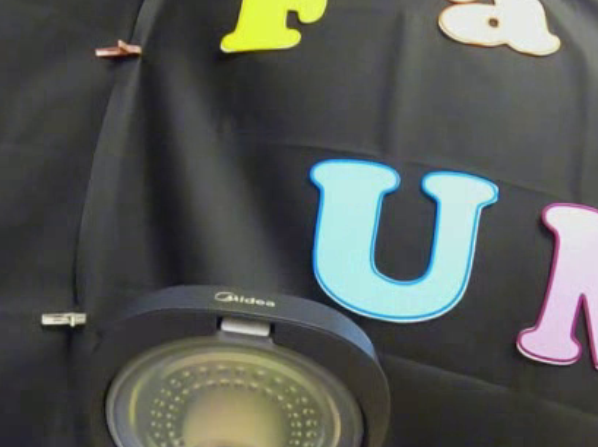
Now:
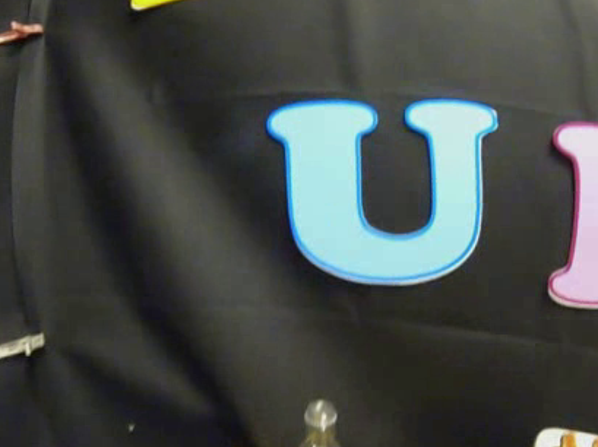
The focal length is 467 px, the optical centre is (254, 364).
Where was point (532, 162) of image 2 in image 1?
[521, 233]
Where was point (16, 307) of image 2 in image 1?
[69, 286]
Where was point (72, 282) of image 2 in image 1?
[120, 274]
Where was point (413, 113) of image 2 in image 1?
[429, 181]
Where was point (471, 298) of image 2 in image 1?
[449, 342]
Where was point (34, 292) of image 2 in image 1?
[86, 277]
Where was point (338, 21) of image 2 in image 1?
[388, 94]
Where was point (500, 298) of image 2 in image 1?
[474, 345]
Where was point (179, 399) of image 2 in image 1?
hidden
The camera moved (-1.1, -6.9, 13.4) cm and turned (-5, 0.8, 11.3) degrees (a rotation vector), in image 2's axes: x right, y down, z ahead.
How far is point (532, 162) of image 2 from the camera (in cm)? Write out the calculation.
In image 1: (521, 233)
Lens distortion: too large to triangulate
Depth by eye ≈ 50.5 cm
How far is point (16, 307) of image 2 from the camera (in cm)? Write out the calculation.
In image 1: (69, 286)
Lens distortion: too large to triangulate
Depth by eye ≈ 82.6 cm
